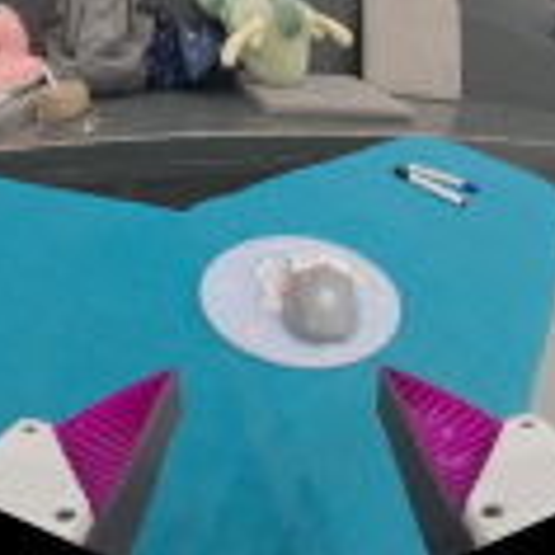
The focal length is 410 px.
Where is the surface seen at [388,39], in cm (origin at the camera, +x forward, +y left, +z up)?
(128.0, -40.7, 85.2)

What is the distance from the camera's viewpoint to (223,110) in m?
0.982

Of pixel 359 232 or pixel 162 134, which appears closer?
pixel 359 232

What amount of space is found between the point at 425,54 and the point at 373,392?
1.478m

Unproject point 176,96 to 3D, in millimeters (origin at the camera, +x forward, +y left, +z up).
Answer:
(1089, 298, 518)

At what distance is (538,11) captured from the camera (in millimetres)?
1980

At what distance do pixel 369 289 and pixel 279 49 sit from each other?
2.831ft

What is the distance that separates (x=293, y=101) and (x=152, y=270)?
2.402 feet

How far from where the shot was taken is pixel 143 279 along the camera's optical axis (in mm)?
415

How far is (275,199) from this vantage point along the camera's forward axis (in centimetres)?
59.1

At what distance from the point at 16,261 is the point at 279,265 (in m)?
0.308

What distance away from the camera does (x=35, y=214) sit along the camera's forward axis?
19.64 inches

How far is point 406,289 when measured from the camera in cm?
43.3

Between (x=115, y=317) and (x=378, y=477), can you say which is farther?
(x=115, y=317)

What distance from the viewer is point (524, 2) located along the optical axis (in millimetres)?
1918

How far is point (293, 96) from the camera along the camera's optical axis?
1.027 metres

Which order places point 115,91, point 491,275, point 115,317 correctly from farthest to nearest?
1. point 115,91
2. point 491,275
3. point 115,317

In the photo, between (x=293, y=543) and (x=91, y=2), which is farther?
(x=91, y=2)

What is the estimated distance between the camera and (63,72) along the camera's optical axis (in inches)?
35.90

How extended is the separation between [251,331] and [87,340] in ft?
0.485

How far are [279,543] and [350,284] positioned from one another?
23.1 centimetres

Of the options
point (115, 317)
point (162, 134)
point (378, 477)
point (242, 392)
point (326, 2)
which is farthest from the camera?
point (326, 2)

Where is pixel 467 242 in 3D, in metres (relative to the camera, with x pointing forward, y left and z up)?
(0.529, -0.264, 0.043)
